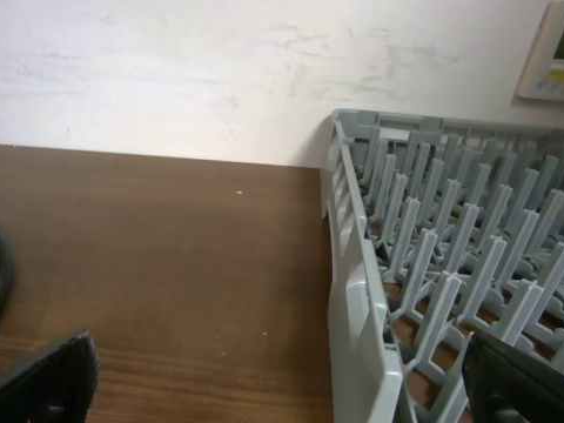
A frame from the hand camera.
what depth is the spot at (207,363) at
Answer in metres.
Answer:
0.292
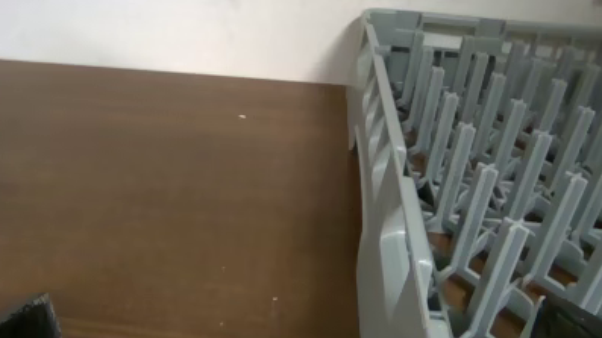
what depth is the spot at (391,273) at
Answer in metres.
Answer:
0.264
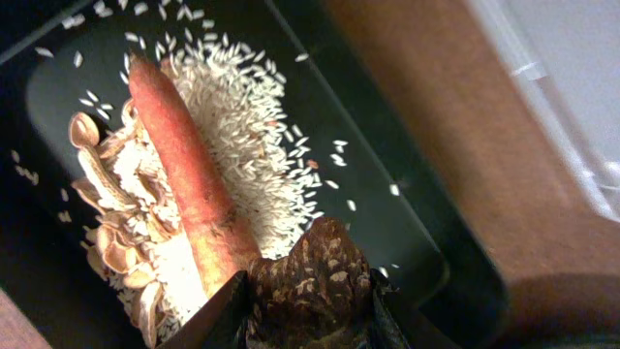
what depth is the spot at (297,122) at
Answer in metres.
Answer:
0.176
